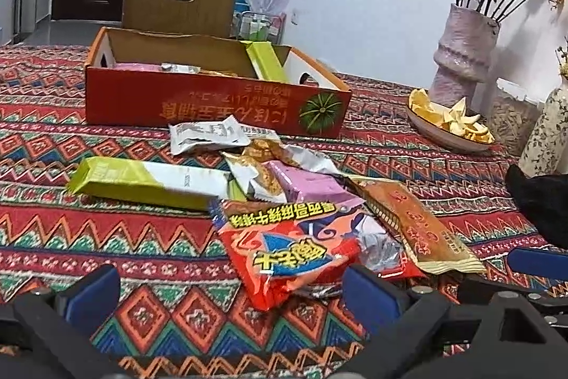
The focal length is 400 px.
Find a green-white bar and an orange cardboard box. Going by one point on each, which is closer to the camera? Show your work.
Green-white bar: at (152, 182), depth ≈ 32.3 cm
Orange cardboard box: at (215, 108), depth ≈ 46.0 cm
Compare the depths: 32.3 < 46.0
Closer to the camera: green-white bar
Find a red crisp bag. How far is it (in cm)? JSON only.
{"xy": [284, 256], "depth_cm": 26.0}
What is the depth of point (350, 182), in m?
0.398
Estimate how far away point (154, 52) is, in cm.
62.1
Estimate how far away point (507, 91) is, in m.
0.629
